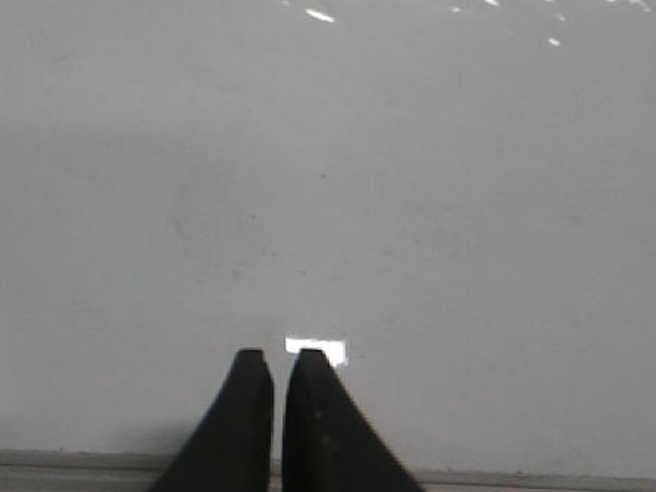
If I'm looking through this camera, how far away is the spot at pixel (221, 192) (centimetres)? Approximately 15.1 cm.
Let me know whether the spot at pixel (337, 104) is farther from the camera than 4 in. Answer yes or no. Yes.
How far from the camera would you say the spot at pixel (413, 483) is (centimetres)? Approximately 8.0 cm.
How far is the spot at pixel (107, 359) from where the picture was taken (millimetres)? Approximately 149 mm.
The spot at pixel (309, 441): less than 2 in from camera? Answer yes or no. No.
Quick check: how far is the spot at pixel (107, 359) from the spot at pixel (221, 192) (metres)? Approximately 0.042 m.
